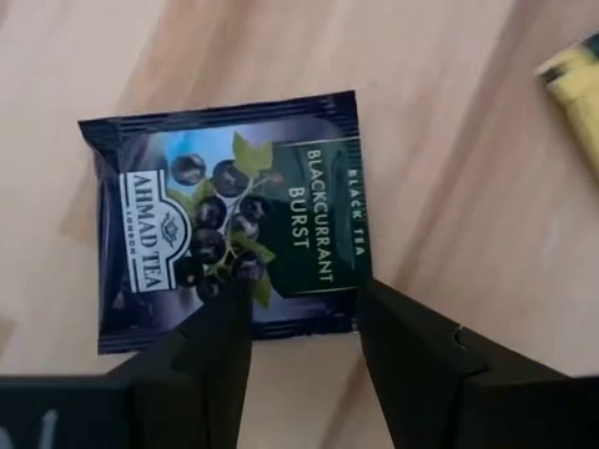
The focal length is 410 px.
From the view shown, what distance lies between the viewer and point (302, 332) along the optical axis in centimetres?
10.7

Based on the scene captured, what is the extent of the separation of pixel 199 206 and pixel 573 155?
10.6cm

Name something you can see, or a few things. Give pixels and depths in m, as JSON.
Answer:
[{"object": "dark navy tea sachet", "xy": [230, 237], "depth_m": 0.106}]

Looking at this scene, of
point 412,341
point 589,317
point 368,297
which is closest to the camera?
point 412,341

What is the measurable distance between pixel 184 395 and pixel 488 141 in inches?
4.23

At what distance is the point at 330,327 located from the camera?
0.11 m

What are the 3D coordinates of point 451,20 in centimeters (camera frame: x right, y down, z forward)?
(4.4, -6.0, 12.1)

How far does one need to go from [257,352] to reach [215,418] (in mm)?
46

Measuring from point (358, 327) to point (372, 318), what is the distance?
0.01m

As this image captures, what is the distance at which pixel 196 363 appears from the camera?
62mm

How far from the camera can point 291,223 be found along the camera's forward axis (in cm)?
10.8

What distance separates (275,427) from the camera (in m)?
0.11

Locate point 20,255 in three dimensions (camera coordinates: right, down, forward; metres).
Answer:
(-0.079, 0.009, 0.107)

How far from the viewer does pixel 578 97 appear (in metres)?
0.12

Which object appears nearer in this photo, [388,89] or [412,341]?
[412,341]

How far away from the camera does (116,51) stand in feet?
0.37

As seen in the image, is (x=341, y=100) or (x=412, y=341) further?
(x=341, y=100)

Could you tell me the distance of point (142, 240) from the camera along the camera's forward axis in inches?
4.13
